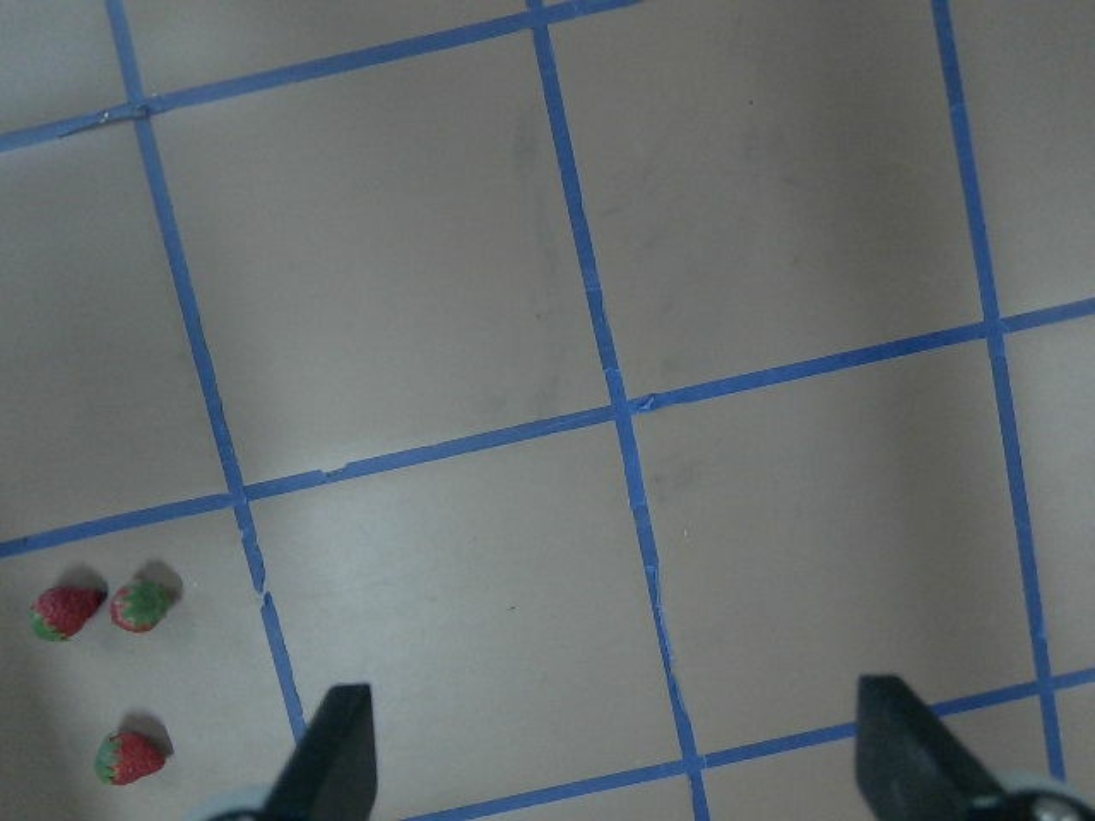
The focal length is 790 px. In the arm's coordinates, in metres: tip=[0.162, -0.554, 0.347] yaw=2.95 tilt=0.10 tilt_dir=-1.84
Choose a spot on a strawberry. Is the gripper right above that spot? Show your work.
Strawberry: at (62, 611)
Going straight down, the gripper lands at: (572, 500)
Error right in the image ≈ -0.308 m
Error up in the image ≈ -0.056 m
Image right, in the arm's axes = (cos(yaw), sin(yaw)) = (cos(2.95), sin(2.95)) = (-0.982, 0.190)
Image up, in the arm's axes = (-sin(yaw), cos(yaw)) = (-0.190, -0.982)
Move = error right * image right + error up * image up = -0.308 * (-0.982, 0.190) + (-0.056) * (-0.190, -0.982) = (0.313, -0.004) m
Goal = tip + move = (0.162, -0.554) + (0.313, -0.004) = (0.475, -0.558) m
Distance to move = sqrt(0.313^2 + (-0.004)^2) = 0.313 m
Lined up (within 0.02 m)? 0.313 >= 0.02, so no
